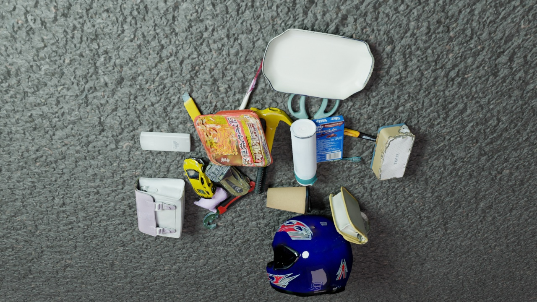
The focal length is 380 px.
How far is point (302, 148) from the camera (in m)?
1.026
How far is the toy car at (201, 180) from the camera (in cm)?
112.9
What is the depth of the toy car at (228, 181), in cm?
114.8
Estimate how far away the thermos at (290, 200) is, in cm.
120.0
